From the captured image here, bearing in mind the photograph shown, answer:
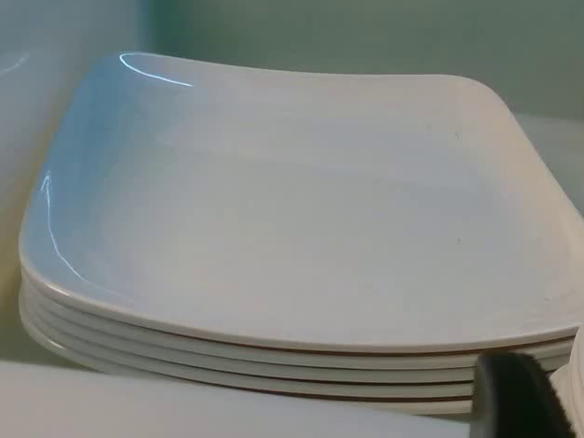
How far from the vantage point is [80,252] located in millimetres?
333

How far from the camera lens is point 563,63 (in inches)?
20.88

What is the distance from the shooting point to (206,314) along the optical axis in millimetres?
312

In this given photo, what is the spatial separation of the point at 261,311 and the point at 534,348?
3.96 inches

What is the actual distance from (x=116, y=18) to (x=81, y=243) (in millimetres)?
190

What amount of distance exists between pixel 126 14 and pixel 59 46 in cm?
9.7

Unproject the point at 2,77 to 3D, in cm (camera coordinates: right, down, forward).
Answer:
(-12.2, -6.0, 35.8)

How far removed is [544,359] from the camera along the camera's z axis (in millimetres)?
308

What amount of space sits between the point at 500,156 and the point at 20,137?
226 mm

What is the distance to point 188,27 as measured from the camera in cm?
53.9

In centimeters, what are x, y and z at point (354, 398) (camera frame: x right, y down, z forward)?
(2.2, 6.4, 30.3)

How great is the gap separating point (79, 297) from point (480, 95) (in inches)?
10.17

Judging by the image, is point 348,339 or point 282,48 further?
point 282,48

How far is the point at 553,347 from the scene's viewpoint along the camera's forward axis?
30.8 centimetres

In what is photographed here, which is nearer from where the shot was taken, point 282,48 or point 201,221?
point 201,221

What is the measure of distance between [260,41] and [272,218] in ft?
0.674

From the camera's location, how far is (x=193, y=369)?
0.298 m

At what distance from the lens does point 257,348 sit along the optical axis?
0.294 metres

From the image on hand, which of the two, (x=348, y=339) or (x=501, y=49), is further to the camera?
(x=501, y=49)

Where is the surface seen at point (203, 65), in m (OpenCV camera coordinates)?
(-0.051, -0.088, 0.481)

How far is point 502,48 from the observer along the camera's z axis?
52.9 centimetres
